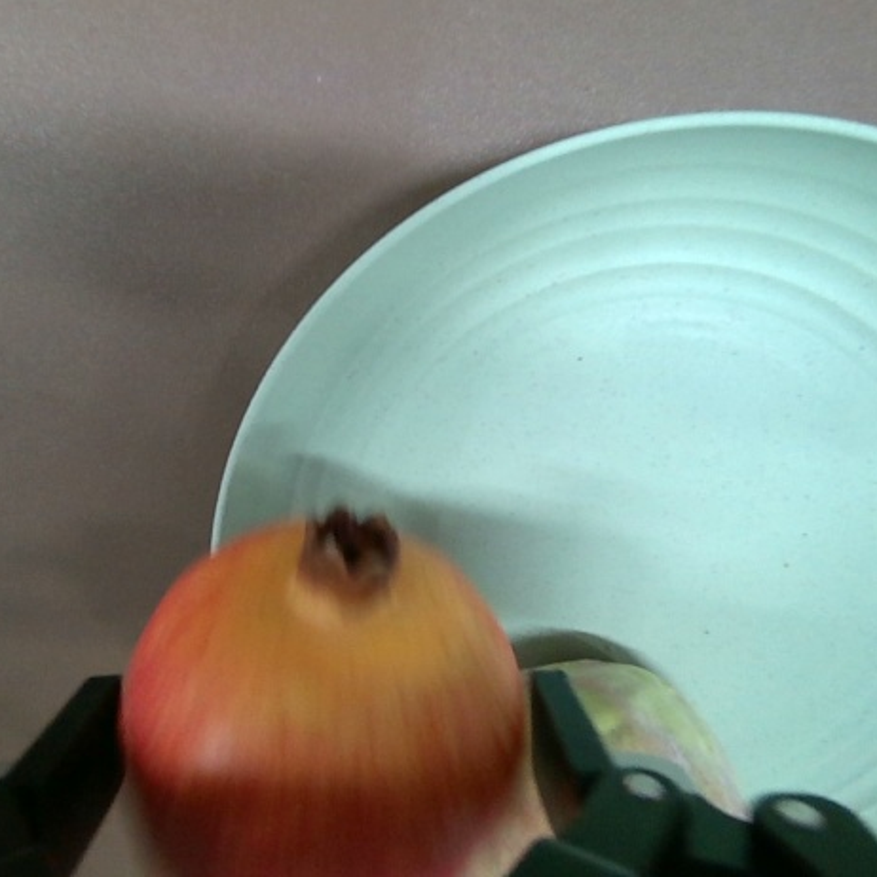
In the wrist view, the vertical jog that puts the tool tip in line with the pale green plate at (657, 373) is 2.8 inches up.
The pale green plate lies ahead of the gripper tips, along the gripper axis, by 0.9 inches.
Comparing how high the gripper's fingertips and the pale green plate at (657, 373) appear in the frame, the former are lower.
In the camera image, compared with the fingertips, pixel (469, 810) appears lower.
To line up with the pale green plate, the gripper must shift right.
